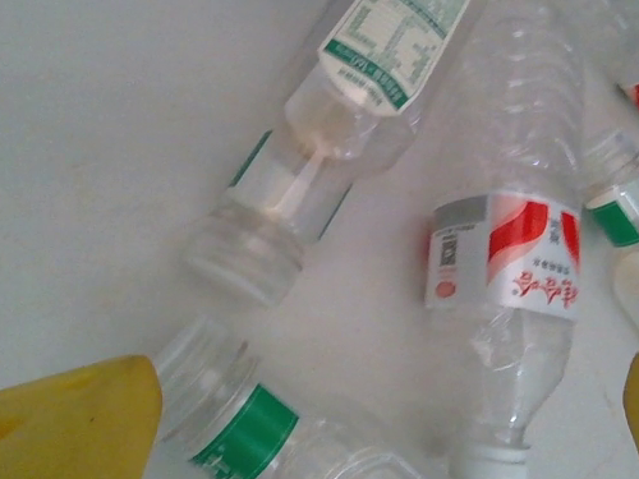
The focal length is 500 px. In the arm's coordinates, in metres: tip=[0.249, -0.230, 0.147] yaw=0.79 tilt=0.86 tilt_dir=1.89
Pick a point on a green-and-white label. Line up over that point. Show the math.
Green-and-white label: pixel (380, 54)
Going straight down, the gripper lands at: (269, 364)
Error right in the image ≈ 0.030 m
Error up in the image ≈ 0.113 m
Image right, in the arm's axes = (cos(yaw), sin(yaw)) = (cos(0.79), sin(0.79)) = (0.704, 0.710)
Image up, in the arm's axes = (-sin(yaw), cos(yaw)) = (-0.710, 0.704)
Move = error right * image right + error up * image up = 0.030 * (0.704, 0.710) + 0.113 * (-0.710, 0.704) = (-0.059, 0.101) m
Target = tip + move = (0.249, -0.230) + (-0.059, 0.101) = (0.190, -0.129) m
Distance to move = sqrt((-0.059)^2 + 0.101^2) = 0.117 m
Already lined up (within 0.02 m)? 0.117 >= 0.02, so no
